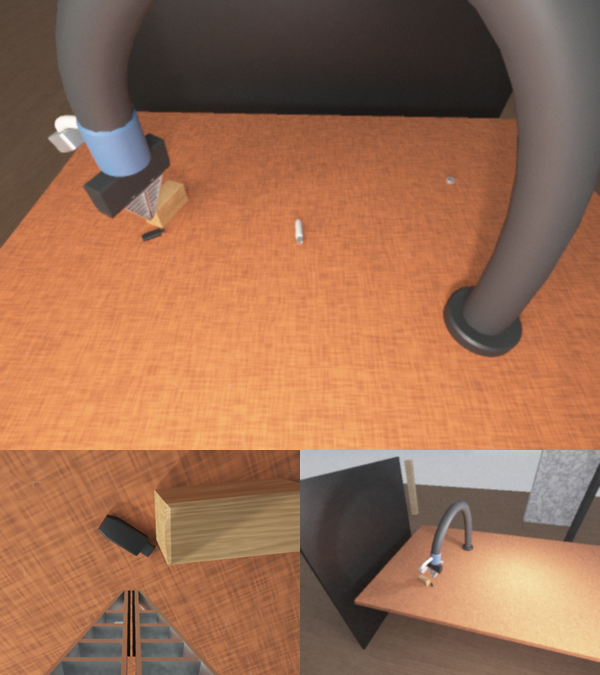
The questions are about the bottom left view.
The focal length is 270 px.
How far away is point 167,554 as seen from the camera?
5.10 inches

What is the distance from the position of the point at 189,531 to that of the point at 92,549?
0.066 metres

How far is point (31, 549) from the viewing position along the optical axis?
0.158m

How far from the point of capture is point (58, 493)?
14.7 cm

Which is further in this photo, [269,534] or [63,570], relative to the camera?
[63,570]

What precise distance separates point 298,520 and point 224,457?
0.052m

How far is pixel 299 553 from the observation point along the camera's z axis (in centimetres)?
18.4

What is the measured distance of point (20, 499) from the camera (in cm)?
14.5

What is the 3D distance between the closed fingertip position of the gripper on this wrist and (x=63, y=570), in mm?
63

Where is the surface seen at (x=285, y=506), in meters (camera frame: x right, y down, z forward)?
(0.061, -0.025, 0.126)

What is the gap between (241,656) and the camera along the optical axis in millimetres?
217

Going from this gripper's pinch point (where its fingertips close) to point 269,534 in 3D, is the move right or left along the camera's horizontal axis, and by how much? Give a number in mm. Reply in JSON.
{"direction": "right", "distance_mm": 65}

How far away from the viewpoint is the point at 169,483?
153 millimetres

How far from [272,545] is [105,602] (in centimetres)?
10.7

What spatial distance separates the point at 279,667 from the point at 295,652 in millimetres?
18

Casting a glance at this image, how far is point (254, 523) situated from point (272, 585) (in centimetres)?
8.2

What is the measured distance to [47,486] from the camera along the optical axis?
0.144 meters

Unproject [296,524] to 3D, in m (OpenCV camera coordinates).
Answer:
(0.068, -0.018, 0.130)

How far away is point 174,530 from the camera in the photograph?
12.3 centimetres

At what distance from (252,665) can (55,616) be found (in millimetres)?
161

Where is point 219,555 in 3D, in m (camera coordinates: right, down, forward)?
(0.033, -0.003, 0.132)
